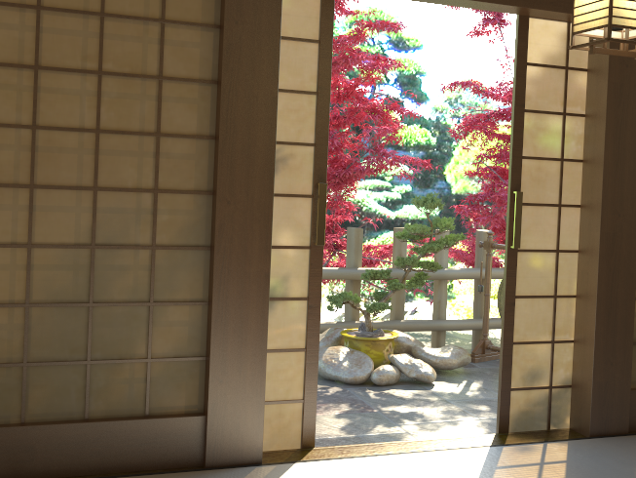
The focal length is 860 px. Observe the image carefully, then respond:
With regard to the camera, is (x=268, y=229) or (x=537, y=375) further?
(x=537, y=375)

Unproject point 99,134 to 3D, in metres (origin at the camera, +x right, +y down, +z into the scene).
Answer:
(-0.94, -0.45, 3.79)

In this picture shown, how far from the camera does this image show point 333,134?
7.33m

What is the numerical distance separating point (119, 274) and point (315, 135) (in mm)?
1125

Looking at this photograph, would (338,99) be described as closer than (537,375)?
No

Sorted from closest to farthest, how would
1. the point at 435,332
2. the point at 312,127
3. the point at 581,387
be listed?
the point at 312,127
the point at 581,387
the point at 435,332

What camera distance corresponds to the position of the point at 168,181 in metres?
3.89

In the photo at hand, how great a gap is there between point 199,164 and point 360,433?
1892 mm

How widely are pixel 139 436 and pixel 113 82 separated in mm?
1548

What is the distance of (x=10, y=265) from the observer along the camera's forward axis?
3729 mm

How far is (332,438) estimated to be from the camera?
15.7 ft

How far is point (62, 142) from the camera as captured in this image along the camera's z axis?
375 centimetres

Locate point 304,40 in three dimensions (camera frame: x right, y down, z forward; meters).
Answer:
(-0.07, -0.95, 4.13)

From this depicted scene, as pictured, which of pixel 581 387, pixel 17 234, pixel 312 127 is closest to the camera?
pixel 17 234

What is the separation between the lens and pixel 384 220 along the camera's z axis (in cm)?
1093

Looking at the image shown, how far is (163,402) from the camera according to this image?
397 centimetres

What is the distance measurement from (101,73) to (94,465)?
1687 mm

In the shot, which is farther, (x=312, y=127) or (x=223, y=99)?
(x=312, y=127)

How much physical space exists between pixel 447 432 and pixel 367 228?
6.06 m

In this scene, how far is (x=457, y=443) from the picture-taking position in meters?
4.43

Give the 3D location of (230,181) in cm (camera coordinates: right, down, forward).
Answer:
(-39, -26, 388)

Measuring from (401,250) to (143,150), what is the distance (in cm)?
366

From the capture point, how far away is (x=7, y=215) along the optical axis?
371cm
